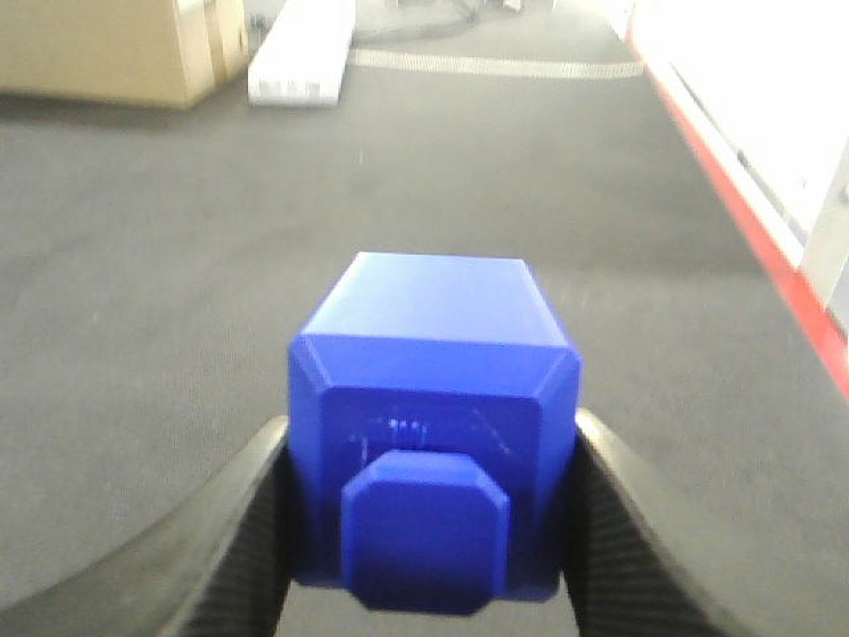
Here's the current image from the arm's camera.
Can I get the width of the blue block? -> Approximately 4.8 cm.
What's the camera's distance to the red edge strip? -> Approximately 73.1 cm.
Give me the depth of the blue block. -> Approximately 10.8 cm.
